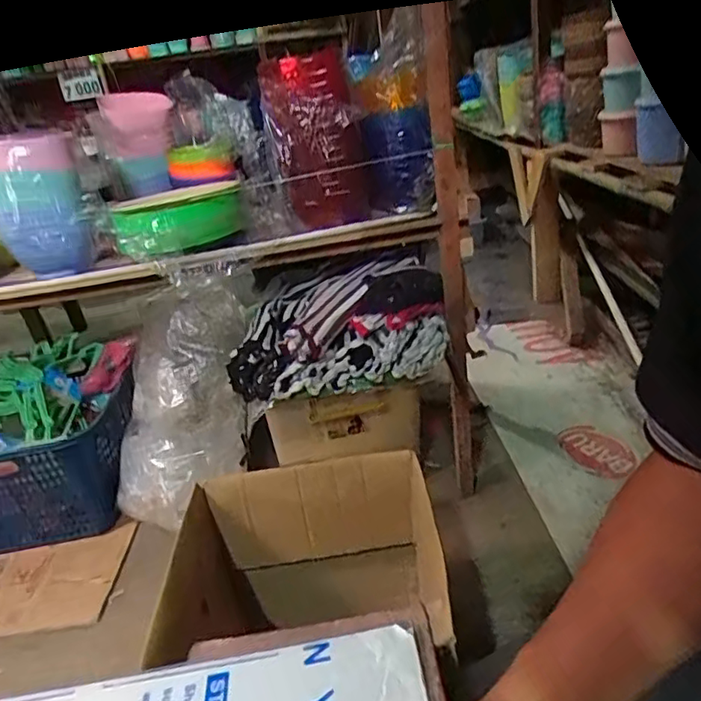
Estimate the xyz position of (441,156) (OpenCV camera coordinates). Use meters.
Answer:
(0.161, -0.344, 1.027)

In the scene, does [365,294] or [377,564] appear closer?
[377,564]

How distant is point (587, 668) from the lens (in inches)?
13.32

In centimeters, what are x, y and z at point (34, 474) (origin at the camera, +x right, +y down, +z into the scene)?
(-68.8, 27.0, 125.7)

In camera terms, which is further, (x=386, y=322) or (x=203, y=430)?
(x=203, y=430)

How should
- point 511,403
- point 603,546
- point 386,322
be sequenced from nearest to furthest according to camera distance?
point 603,546
point 386,322
point 511,403

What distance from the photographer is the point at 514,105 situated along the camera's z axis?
222.0 centimetres

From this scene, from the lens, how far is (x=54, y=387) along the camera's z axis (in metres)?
1.433

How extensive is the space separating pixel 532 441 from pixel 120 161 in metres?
1.204

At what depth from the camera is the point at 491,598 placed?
1.126 m

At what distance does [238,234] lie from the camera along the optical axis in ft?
3.583

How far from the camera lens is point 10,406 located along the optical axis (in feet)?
4.697

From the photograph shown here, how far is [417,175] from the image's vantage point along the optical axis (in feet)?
3.605

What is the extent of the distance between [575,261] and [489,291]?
347 mm

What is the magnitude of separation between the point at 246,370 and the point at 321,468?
0.336 m

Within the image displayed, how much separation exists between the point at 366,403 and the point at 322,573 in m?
0.406

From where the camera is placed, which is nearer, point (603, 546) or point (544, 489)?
point (603, 546)

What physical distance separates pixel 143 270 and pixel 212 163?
275 millimetres

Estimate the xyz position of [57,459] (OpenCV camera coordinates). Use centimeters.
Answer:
(-63.7, 23.8, 125.7)

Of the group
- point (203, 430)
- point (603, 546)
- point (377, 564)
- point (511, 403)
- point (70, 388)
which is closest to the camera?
point (603, 546)

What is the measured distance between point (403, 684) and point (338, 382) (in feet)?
2.479

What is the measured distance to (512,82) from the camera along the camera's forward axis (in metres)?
2.233

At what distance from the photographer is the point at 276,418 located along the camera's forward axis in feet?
4.092
